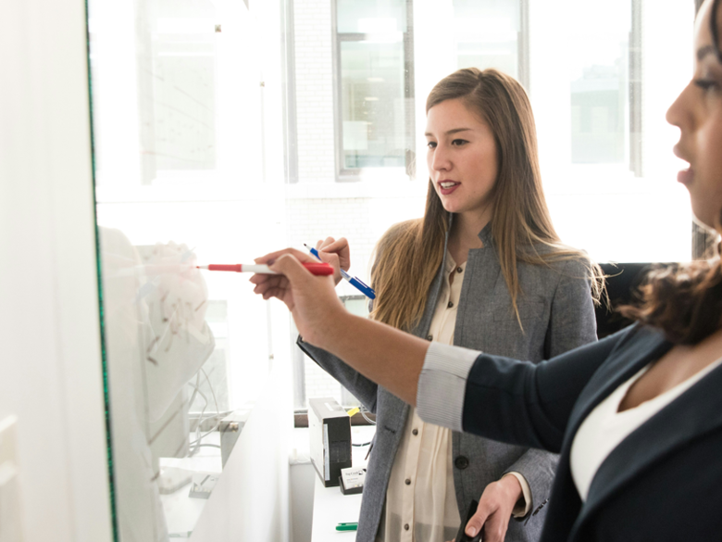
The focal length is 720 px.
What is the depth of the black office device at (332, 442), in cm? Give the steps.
Edge pixels: (327, 397), (333, 486)
Physical size: about 28.0 cm
Size in pixels = sqrt((333 - 327)^2 + (486 - 397)^2) = 89 px
Depth = focal length * physical size / size in pixels = 720 * 28.0 / 89 = 226.5 cm
